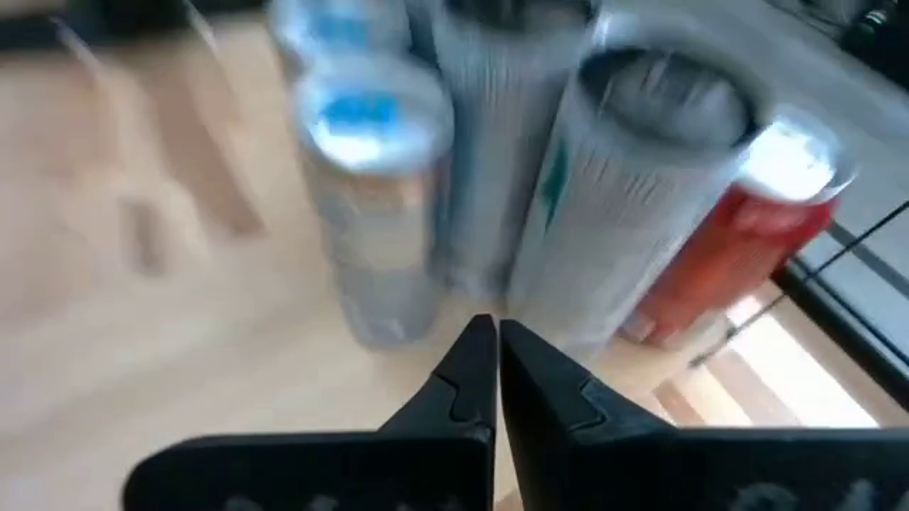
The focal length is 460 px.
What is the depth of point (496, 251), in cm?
22.3
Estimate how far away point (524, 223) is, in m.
0.208
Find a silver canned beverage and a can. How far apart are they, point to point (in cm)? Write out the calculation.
Silver canned beverage: at (655, 129), depth: about 12.6 cm
Can: at (374, 114), depth: about 15.1 cm
Gap in the image plane: about 8.3 cm
Depth gap = 15.1 - 12.6 = 2.5 cm
Total distance = sqrt(gap in the image plane^2 + depth gap^2) = sqrt(8.3^2 + 2.5^2) = 8.7 cm
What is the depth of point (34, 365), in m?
0.226
